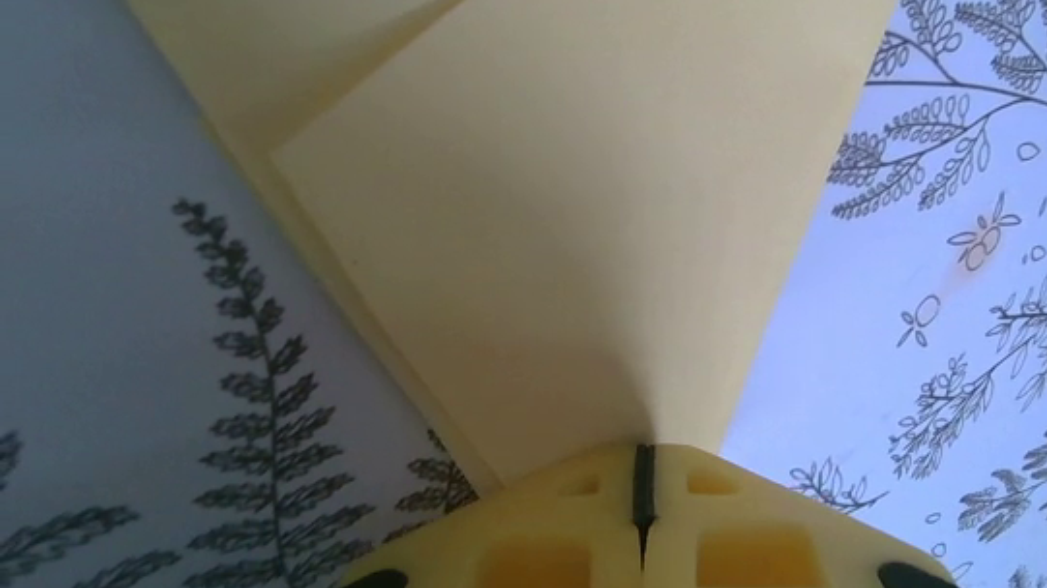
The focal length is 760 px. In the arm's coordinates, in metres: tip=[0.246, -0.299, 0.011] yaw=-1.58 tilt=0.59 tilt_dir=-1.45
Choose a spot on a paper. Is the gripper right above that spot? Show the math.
Paper: pixel (566, 196)
Spot straight below the gripper: (635, 476)
Error right in the picture: about -0.008 m
Error up in the picture: about 0.040 m
Picture right, in the arm's axes = (cos(yaw), sin(yaw)) = (cos(-1.58), sin(-1.58)) = (-0.009, -1.000)
Picture up, in the arm's axes = (-sin(yaw), cos(yaw)) = (1.000, -0.009)
Move = error right * picture right + error up * picture up = -0.008 * (-0.009, -1.000) + 0.040 * (1.000, -0.009) = (0.040, 0.008) m
Target = tip + move = (0.246, -0.299) + (0.040, 0.008) = (0.286, -0.291) m
Distance to move = sqrt(0.040^2 + 0.008^2) = 0.041 m
Lined up (within 0.02 m)? 0.041 >= 0.02, so no
